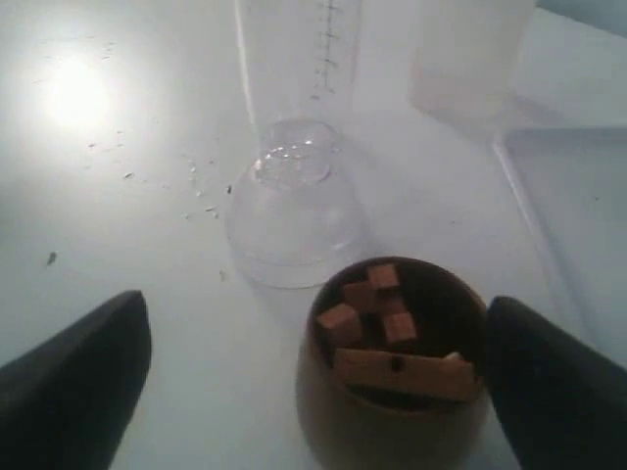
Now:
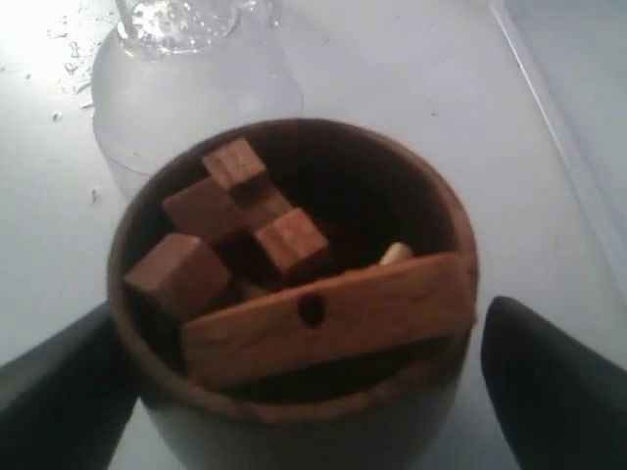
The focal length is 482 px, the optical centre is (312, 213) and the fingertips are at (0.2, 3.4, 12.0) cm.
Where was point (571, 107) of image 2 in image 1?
[553, 222]
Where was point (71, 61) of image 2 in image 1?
[191, 175]
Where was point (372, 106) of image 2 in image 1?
[412, 214]
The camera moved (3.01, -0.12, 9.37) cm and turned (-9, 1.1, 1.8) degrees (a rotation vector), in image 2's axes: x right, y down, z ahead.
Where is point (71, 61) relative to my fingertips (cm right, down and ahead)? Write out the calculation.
In image 1: (191, 175)
Lens distortion: small
With the camera's turn undone = (191, 175) rotated by (9, -1.1, -1.8) degrees = (176, 101)
Disparity in x = 176 - 71 = 105 px
Pixels from centre = 176 - 312 = -136 px
Depth = (focal length · move right - pixels from centre · move ahead) / disparity = (482 · 3.01 - (-136) · 9.37) / 105 = (1450.82 - (-1274.32)) / 105 = 2725.14 / 105 = 26.0 cm
Right of the camera ≈ -12.8 cm
Down from the camera ≈ -8.1 cm
From the fingertips = (right, down, depth) - fingertips = (-12.8, -8.1, 26.0) - (0.2, 3.4, 12.0) = (-13.0, -11.5, 14.0) cm
Between the fingers? no
